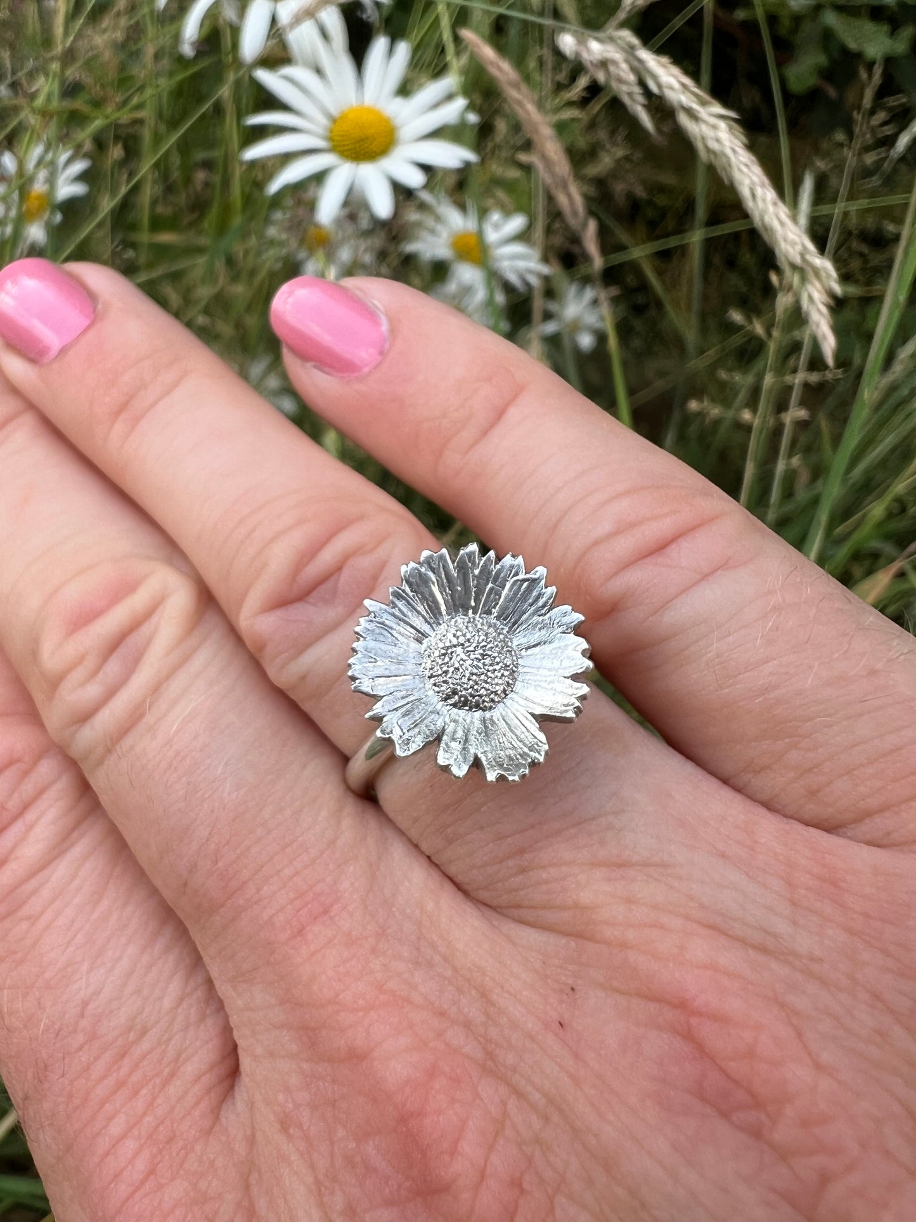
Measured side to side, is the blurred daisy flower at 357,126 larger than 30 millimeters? yes
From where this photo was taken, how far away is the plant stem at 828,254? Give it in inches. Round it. 12 inches.
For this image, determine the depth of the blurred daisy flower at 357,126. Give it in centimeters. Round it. The depth is 32 centimeters.
